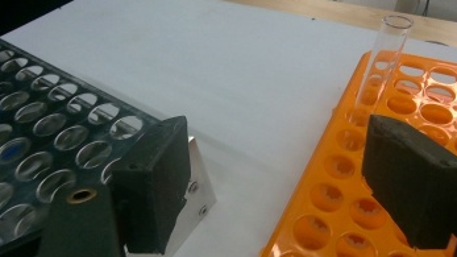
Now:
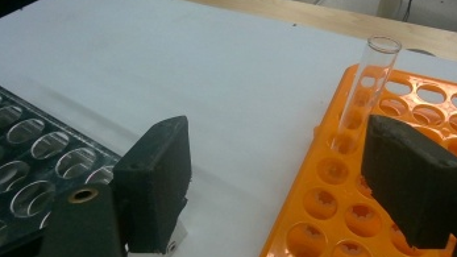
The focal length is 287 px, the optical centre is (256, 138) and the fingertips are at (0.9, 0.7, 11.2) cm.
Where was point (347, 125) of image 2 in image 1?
[363, 102]
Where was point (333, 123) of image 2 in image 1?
[350, 102]
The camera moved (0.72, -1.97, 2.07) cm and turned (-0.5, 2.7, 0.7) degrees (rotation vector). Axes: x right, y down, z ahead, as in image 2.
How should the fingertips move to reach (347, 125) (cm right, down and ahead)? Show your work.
In image 1: (363, 102)
Lens distortion: small
With the camera's turn undone = (363, 102) rotated by (0.5, -2.7, -0.7) degrees = (348, 99)
Shift in y = 99 - 125 = -26 px
Pixels from centre = 99 - 138 = -39 px
Depth = (focal length × move down - pixels from centre × move ahead) / shift = (287 × (-1.97) - (-39) × 2.07) / (-26) = (-565.39 - (-80.73)) / (-26) = -484.66 / (-26) = 18.6 cm
Right of the camera = (x - centre x) × depth / focal length = (347 - 256) × 18.6 / 287 = 5.9 cm
Down from the camera = (y - centre y) × depth / focal length = (125 - 138) × 18.6 / 287 = -0.8 cm
Offset = (right, down, depth) - fingertips = (5.9, -0.8, 18.6) - (0.9, 0.7, 11.2) = (5.0, -1.5, 7.4) cm
Between the fingers? no
